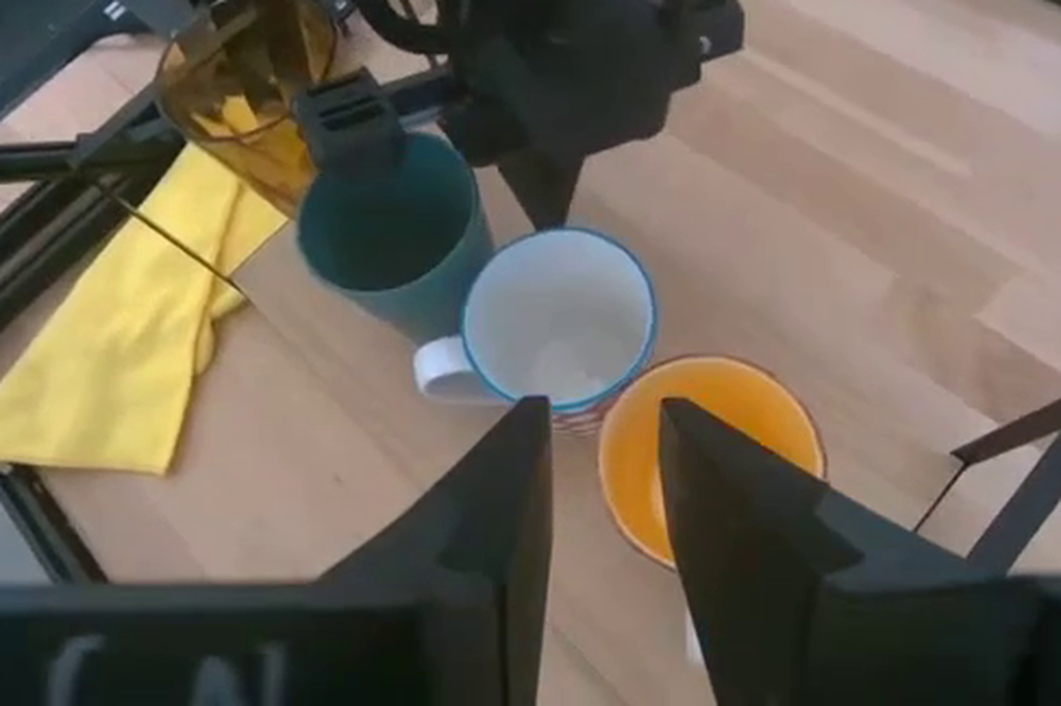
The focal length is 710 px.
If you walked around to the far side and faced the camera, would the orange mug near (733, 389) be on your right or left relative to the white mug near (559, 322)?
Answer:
left
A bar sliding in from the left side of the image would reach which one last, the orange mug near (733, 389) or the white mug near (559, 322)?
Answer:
the orange mug
